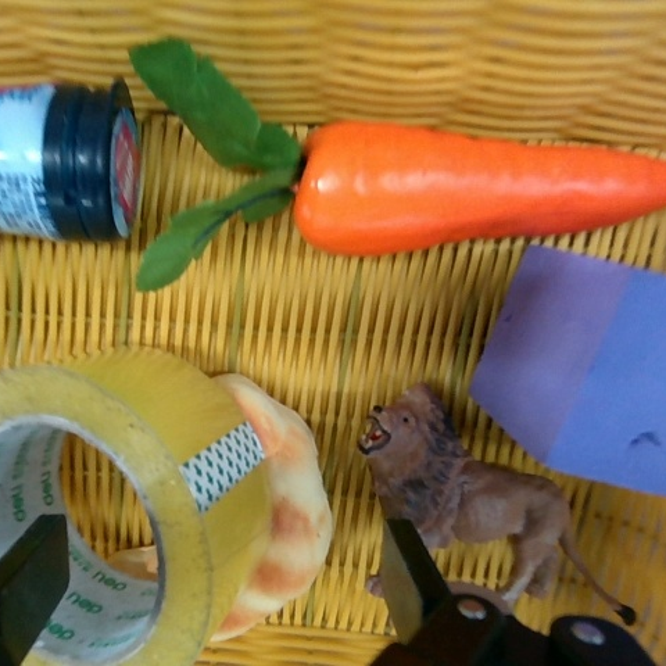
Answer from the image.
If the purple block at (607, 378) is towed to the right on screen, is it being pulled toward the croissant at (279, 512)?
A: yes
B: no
B

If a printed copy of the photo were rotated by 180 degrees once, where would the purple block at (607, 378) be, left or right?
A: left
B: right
A

